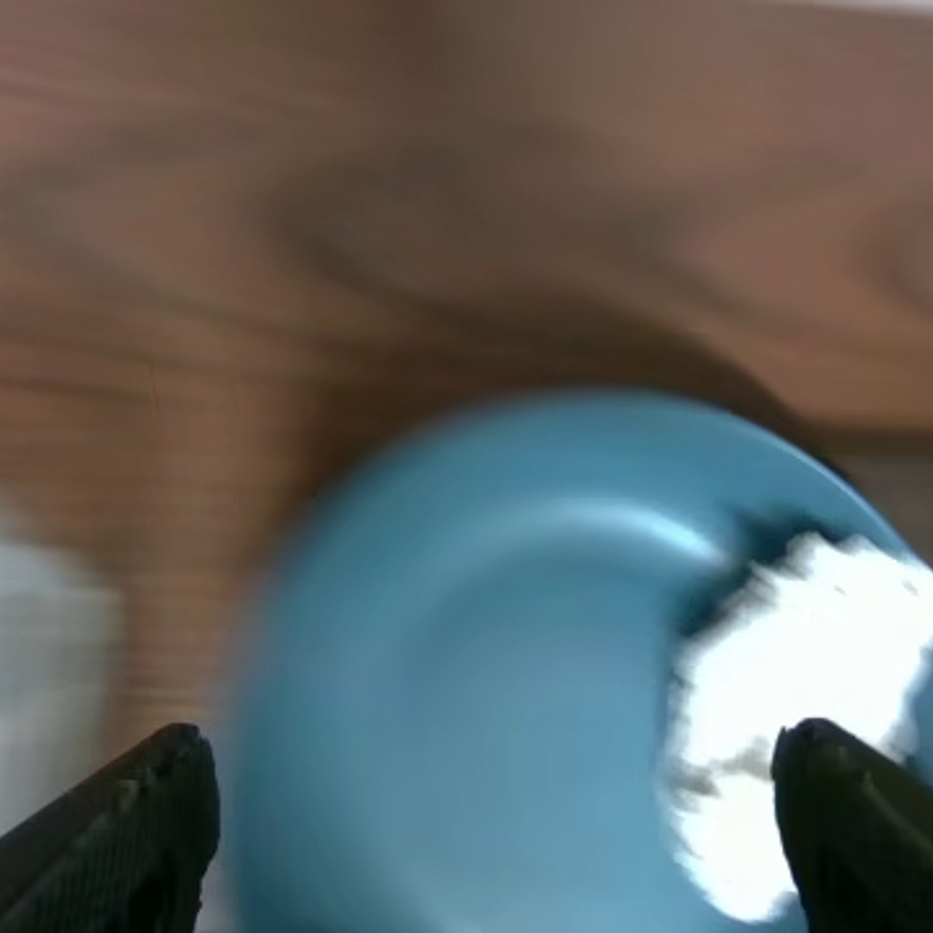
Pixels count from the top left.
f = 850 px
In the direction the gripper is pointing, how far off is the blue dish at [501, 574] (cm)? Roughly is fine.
The fingertips would draw even with the blue dish at [501, 574] after a forward move of 14 cm.
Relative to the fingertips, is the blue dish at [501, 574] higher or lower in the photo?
In the photo, the blue dish at [501, 574] appears higher than the fingertips.
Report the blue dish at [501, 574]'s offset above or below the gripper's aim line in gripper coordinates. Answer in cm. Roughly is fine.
The TCP, moving up or down in the gripper's own frame to center on the blue dish at [501, 574], needs to go 7 cm down.
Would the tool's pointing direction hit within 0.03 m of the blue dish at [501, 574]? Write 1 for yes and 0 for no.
0
